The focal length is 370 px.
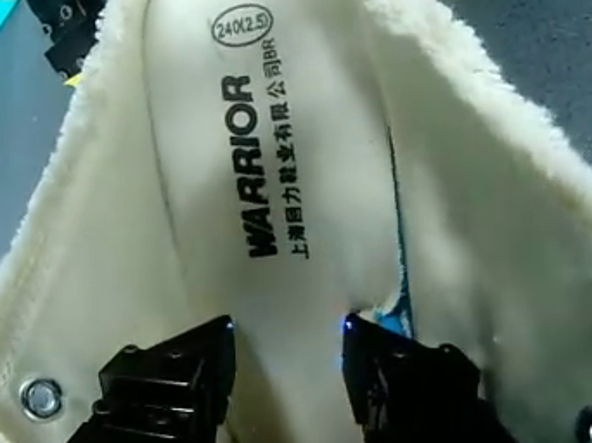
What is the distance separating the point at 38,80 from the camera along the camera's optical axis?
0.537 feet

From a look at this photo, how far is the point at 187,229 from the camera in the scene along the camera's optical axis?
105 millimetres

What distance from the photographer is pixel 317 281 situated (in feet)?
0.339

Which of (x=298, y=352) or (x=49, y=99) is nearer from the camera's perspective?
(x=298, y=352)

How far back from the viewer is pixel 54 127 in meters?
0.164

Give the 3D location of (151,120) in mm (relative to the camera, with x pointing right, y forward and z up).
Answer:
(-41, 96, 29)

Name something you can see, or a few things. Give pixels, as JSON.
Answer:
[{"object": "white printed insole", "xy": [244, 130]}]

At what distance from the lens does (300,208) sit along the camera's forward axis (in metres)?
0.098

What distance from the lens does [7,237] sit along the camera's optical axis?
213 mm

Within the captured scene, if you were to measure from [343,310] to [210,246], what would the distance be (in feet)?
0.141

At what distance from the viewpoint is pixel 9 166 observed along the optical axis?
19.3cm

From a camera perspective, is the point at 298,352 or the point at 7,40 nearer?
the point at 298,352

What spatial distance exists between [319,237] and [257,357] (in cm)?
4.5

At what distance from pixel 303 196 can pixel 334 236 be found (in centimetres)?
1.4

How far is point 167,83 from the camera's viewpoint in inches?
3.65

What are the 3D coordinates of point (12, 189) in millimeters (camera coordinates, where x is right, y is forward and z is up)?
(-194, 195, 18)

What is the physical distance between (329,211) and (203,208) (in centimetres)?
3.6
